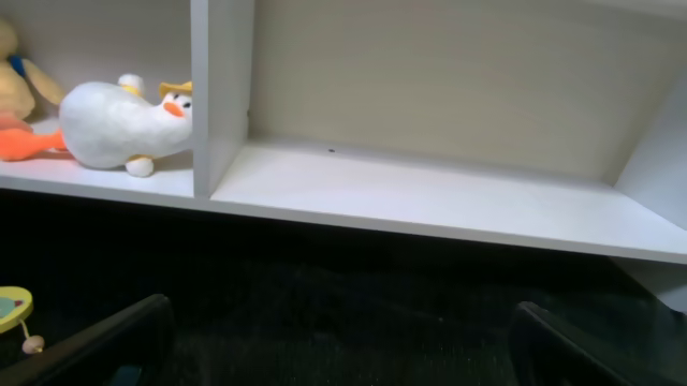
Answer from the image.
the camera and pixel x=550, y=36 more than 0.3 m apart? Yes or no? Answer: Yes.
Can you see whether pixel x=496, y=61 or pixel x=68, y=140 is farther from the camera? Answer: Pixel x=496, y=61 is the farther one.
Depth reading at pixel x=300, y=197? Answer: It's about 0.350 m away.
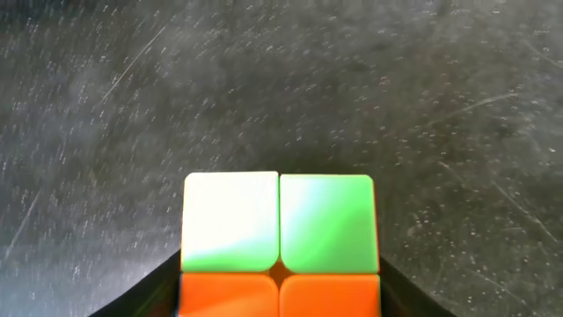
the camera and pixel x=529, y=292 more than 0.2 m apart? Yes or no? Answer: No.
Depth reading at pixel x=173, y=84? Answer: It's about 0.141 m away.
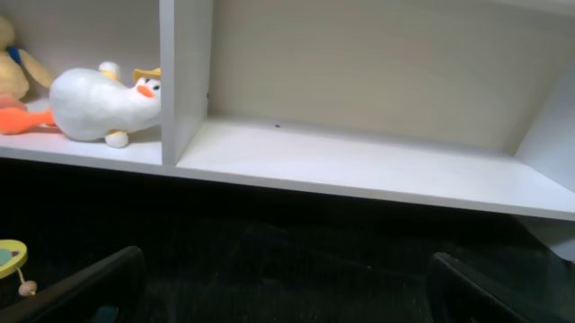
the camera and pixel x=336, y=52 more than 0.93 m apart? Yes or no? Answer: No.
Depth reading at pixel x=122, y=165? Answer: It's about 0.317 m away.
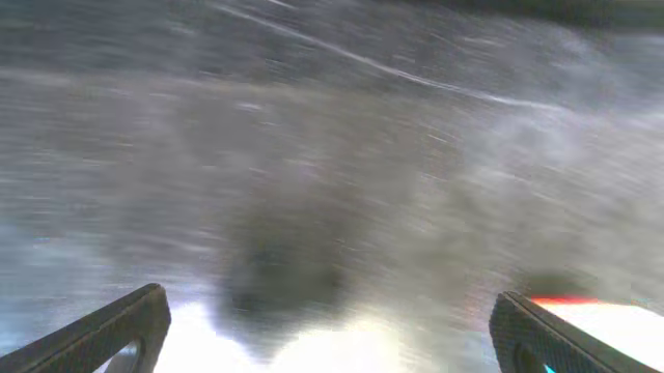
the camera and pixel x=208, y=144 more than 0.1 m apart? Yes or no? Answer: Yes.
Depth reading at pixel x=403, y=85? Answer: It's about 0.253 m away.
